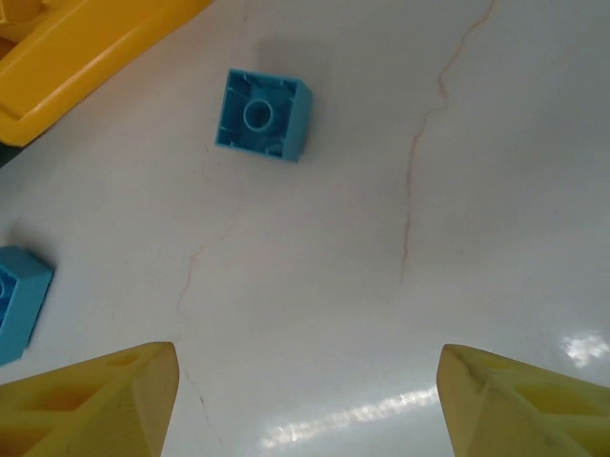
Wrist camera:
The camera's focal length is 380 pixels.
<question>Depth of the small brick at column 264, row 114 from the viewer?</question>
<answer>Roughly 16 centimeters from the viewpoint.</answer>
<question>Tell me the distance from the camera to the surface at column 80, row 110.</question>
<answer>20 centimeters from the camera.</answer>
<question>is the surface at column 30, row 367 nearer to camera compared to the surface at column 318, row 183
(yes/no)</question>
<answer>No.</answer>
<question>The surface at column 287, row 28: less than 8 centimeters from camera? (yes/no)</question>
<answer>No.</answer>
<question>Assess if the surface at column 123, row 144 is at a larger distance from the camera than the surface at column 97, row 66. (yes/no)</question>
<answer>Yes.</answer>
